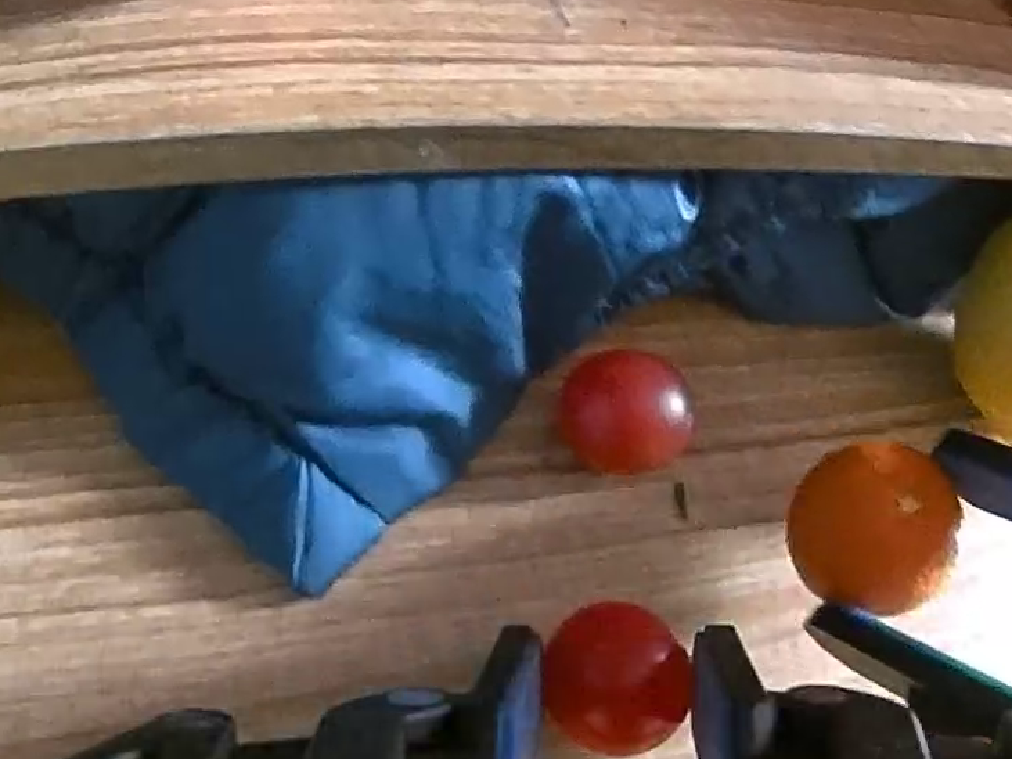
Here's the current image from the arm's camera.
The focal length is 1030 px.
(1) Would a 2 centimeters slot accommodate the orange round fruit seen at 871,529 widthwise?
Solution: No
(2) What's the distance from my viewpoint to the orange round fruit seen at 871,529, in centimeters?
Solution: 16.8
